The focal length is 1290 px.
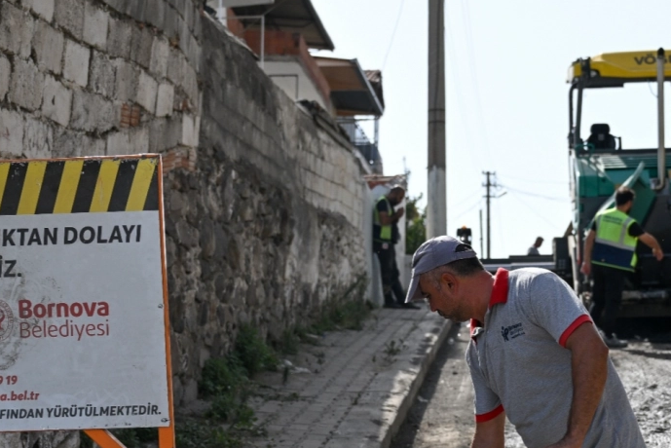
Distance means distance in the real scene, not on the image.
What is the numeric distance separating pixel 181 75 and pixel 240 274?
2.20 metres

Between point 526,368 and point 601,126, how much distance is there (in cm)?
1229

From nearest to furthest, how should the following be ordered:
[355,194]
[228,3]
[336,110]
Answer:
[355,194] → [228,3] → [336,110]

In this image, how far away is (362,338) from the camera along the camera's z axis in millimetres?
14179

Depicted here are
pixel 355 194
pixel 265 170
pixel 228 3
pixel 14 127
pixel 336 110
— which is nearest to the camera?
pixel 14 127

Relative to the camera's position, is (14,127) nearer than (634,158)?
Yes

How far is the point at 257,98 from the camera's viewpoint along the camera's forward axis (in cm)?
1157

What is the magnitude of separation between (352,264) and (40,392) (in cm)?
1355

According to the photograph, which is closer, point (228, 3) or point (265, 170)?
point (265, 170)

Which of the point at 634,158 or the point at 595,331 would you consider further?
the point at 634,158

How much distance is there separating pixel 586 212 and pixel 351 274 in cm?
369

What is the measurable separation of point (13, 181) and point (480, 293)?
56.8 inches

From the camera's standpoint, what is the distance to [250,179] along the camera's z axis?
11056 millimetres

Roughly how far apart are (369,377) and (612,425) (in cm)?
728

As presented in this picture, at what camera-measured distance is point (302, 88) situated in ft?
113

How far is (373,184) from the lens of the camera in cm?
2041

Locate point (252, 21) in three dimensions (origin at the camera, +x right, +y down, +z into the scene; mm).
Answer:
(-2092, -5169, 34111)

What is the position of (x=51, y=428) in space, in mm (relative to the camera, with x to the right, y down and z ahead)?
(-840, 607, 3882)

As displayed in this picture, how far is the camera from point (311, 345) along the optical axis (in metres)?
12.8

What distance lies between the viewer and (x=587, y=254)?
13.2 meters

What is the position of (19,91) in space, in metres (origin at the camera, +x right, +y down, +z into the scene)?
(-1.44, -0.60, 6.15)

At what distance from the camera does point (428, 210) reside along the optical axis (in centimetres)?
2220

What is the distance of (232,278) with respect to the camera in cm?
1021
